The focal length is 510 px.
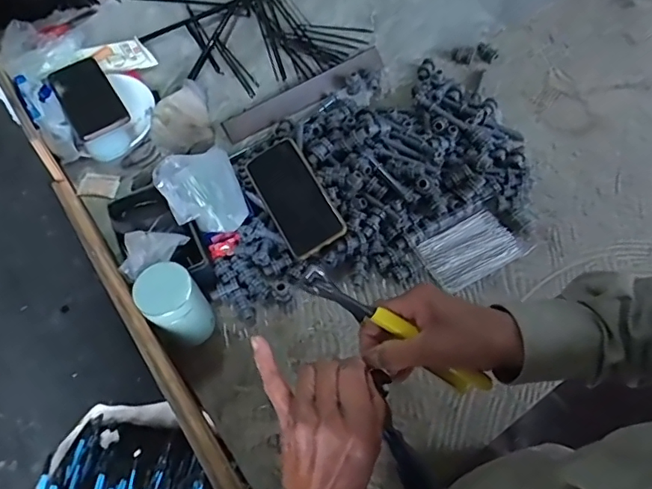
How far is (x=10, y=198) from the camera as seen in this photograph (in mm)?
1527

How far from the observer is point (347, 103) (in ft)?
2.555

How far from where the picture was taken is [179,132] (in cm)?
75.5

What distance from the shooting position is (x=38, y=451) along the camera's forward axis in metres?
1.258

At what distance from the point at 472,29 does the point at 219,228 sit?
555 mm

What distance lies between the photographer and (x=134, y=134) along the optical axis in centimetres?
76.8

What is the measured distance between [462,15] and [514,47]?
0.373 feet

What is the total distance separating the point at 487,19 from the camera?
0.875 meters

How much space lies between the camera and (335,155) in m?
0.702

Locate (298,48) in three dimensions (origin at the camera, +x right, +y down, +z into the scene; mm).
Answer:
(-44, -319, 822)

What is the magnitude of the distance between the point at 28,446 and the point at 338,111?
115.2 cm

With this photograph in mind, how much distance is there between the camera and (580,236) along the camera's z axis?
672 mm

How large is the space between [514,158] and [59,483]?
72.2 centimetres

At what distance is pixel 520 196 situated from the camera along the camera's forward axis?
2.247 feet

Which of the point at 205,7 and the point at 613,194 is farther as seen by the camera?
the point at 205,7

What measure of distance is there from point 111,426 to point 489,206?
23.58 inches

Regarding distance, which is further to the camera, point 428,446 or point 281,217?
point 281,217

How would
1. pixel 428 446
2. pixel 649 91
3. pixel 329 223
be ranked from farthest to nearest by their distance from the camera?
pixel 649 91 → pixel 329 223 → pixel 428 446

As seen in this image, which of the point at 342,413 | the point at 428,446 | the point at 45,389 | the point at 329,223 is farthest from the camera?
the point at 45,389

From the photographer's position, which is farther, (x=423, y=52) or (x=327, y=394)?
(x=423, y=52)

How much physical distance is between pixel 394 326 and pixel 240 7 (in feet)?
2.339

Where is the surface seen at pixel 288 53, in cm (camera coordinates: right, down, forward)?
(-6.0, -31.1, 82.3)

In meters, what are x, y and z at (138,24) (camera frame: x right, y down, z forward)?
(-0.322, -0.378, 0.869)
